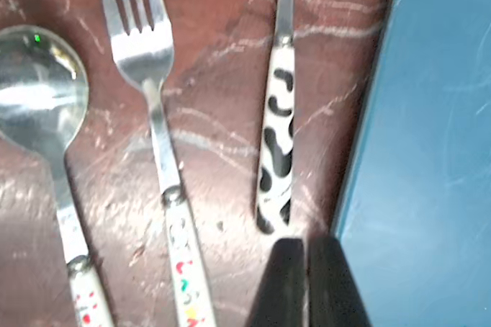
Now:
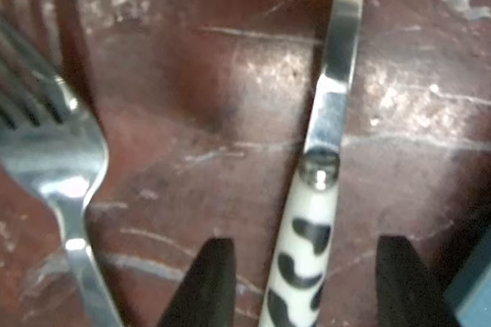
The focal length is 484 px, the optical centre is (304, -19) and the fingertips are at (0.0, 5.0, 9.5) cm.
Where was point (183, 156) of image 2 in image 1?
[212, 53]
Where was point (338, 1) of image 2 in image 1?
out of view
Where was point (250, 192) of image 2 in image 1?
[247, 75]
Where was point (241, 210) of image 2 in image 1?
[243, 88]
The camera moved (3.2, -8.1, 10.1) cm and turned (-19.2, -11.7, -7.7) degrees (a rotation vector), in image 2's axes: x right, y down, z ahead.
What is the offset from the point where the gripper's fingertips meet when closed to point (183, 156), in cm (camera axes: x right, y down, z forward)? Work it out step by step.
Match in image 1: (212, 53)
Lens distortion: small
Without the rotation = (212, 53) rotated by (19.2, 11.7, 7.7) degrees = (314, -117)
Parallax in y = -117 − 156 = -273 px
Pixels from centre = -117 − (-19) = -98 px
Depth = (focal length × move down − pixels from centre × move ahead) / parallax = (484 × (-8.1) − (-98) × 10.1) / (-273) = (-3920.4 − (-989.8)) / (-273) = -2930.6 / (-273) = 10.7 cm
Right of the camera ≈ -2.7 cm
Down from the camera ≈ 3.6 cm
Offset = (right, down, depth) − fingertips = (-2.7, 3.6, 10.7) − (0.0, 5.0, 9.5) = (-2.7, -1.4, 1.2) cm
Would closing now pinch that exact spot? no
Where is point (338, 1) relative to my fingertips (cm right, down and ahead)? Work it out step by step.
Match in image 1: out of view, so can't triangulate
Estimated depth ≈ 9.3 cm
Right of the camera = (x − centre x) × depth / focal length = (338 − 304) × 9.3 / 484 = 0.7 cm
Down from the camera = (y − centre y) × depth / focal length = (1 − (-19)) × 9.3 / 484 = 0.4 cm
Offset = (right, down, depth) − fingertips = (0.7, 0.4, 9.3) − (0.0, 5.0, 9.5) = (0.7, -4.6, -0.2) cm
Would closing now pinch that exact spot? no
